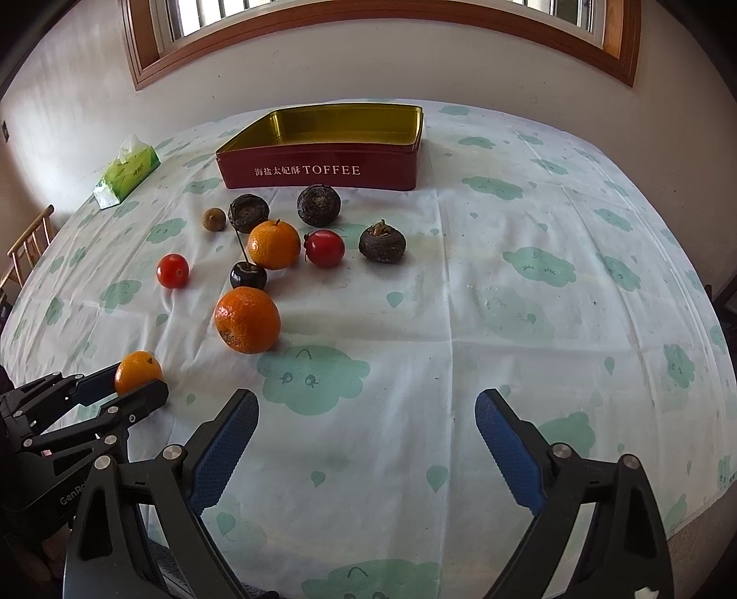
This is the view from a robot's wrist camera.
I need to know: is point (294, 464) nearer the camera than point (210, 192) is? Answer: yes
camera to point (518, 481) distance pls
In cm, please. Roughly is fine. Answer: 7
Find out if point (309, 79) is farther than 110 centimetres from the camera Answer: no
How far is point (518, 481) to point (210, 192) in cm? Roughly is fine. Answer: 40
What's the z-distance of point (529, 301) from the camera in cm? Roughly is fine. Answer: 19
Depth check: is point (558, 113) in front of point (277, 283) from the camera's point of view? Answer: no
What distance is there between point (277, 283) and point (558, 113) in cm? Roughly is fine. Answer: 83
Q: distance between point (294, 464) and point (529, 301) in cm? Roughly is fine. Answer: 19
